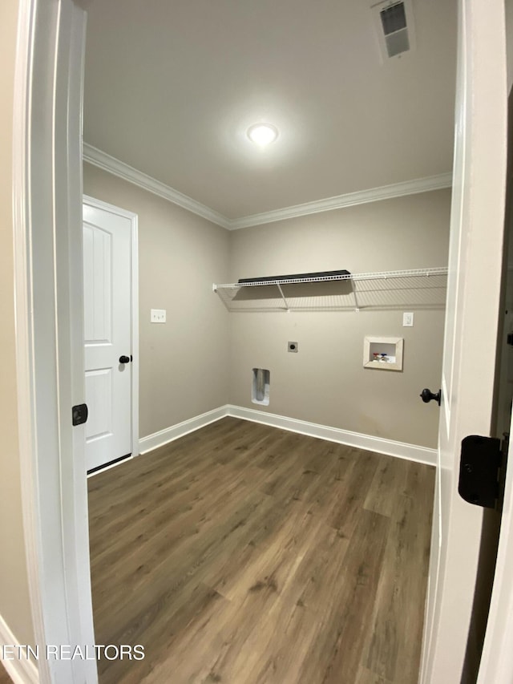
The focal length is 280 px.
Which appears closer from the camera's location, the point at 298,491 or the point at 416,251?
the point at 298,491

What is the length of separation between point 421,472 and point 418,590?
117 centimetres

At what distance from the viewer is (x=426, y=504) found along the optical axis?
1889 mm

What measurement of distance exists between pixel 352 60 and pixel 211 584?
257 cm

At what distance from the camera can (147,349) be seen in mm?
2590

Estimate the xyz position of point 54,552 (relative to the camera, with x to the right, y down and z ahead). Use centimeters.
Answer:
(-56, 58, 77)

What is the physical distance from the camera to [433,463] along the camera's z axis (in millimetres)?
2387

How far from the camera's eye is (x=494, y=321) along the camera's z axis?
1.22 ft

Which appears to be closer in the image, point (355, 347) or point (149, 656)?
point (149, 656)

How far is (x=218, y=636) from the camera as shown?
1082mm

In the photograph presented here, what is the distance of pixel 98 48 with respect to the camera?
1.29 metres

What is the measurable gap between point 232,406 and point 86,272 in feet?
7.29

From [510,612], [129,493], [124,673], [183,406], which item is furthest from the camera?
[183,406]

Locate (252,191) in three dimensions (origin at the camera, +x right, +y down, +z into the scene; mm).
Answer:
(-35, -1443, 2652)

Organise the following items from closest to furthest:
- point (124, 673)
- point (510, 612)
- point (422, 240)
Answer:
point (510, 612) → point (124, 673) → point (422, 240)

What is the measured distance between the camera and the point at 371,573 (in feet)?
4.49

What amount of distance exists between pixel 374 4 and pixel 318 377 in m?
2.52

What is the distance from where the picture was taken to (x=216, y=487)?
2053 millimetres

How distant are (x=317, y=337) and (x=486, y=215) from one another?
2590mm

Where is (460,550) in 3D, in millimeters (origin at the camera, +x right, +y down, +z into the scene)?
(301, 308, 409)

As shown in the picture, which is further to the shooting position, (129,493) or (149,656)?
(129,493)

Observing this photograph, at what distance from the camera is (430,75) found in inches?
54.5

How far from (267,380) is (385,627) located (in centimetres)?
237
